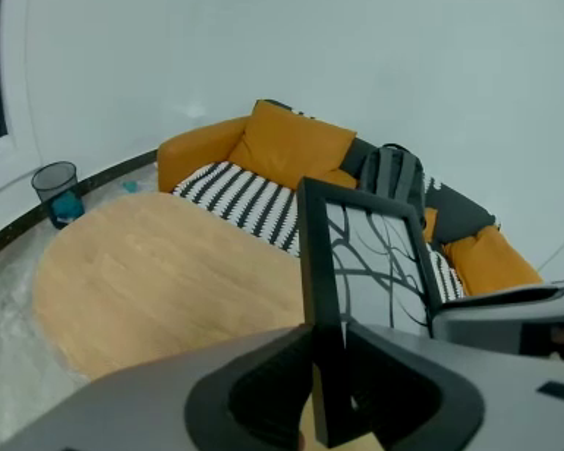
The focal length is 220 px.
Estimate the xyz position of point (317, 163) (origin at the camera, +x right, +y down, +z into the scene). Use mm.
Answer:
(149, -274, 934)

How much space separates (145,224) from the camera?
0.559 m

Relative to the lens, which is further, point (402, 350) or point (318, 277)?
point (318, 277)

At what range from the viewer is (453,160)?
86.9 centimetres

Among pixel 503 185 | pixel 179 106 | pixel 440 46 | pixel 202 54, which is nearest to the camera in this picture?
pixel 440 46

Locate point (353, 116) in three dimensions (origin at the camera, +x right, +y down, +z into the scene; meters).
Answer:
(0.341, -0.545, 0.977)

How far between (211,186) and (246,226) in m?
0.235

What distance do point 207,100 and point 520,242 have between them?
2.132 meters

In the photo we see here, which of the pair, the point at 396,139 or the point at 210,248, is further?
the point at 396,139

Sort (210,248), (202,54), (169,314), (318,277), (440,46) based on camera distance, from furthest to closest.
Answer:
(202,54) > (440,46) > (210,248) > (169,314) > (318,277)

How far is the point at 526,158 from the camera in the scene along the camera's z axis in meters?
0.675

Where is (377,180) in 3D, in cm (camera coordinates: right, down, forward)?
(41.5, -19.8, 89.7)

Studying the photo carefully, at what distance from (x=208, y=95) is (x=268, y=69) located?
1.382 feet

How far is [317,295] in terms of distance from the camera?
11.1cm

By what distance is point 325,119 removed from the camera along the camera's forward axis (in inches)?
40.95

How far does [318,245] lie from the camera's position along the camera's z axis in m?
0.119

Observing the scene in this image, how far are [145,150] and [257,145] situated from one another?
2.887ft

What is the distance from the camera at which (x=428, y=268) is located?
5.00 inches

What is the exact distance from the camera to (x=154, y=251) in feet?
1.683

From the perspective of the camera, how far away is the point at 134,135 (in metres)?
1.221

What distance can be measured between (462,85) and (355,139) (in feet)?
1.923

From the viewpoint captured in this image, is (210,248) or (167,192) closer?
(210,248)

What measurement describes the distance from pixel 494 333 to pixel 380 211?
4.05 inches
